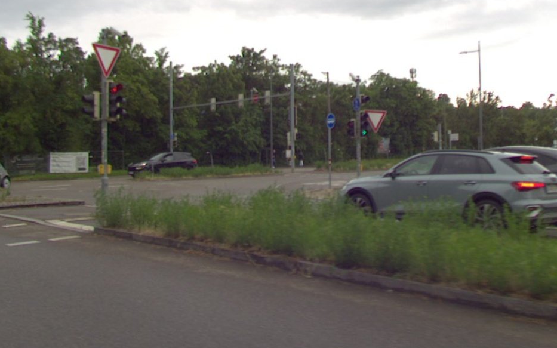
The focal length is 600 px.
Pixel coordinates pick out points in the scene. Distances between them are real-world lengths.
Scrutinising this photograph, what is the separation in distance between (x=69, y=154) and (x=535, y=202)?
51483 millimetres

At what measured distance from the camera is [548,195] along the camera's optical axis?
9.23m

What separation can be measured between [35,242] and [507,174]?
797cm

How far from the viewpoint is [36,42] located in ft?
165

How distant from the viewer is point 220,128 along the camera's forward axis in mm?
63675

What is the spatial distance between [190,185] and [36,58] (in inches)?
1064

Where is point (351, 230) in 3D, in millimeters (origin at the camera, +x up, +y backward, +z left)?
(-743, -8123, -997)

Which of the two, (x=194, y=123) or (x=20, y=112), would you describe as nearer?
(x=20, y=112)

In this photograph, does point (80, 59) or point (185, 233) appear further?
point (80, 59)

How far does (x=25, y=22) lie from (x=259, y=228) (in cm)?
5144

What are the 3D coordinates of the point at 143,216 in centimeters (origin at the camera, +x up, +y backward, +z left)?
(-72, -1055, 234)

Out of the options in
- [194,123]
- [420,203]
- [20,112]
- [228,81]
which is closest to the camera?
[420,203]

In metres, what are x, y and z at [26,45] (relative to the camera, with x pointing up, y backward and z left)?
(10.85, -51.83, 21.65)

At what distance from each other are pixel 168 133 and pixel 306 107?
25.2 meters

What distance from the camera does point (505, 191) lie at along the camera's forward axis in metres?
9.12

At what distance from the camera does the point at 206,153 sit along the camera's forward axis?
210 ft

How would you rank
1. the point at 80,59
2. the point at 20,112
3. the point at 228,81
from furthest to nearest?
the point at 228,81, the point at 80,59, the point at 20,112

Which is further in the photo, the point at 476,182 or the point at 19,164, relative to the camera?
the point at 19,164

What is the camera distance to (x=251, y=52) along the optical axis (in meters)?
71.0

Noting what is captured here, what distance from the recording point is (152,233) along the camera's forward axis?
9.96 metres

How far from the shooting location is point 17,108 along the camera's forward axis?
49517mm

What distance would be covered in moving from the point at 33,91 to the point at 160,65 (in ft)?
53.8

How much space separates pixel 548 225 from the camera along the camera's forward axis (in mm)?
7769
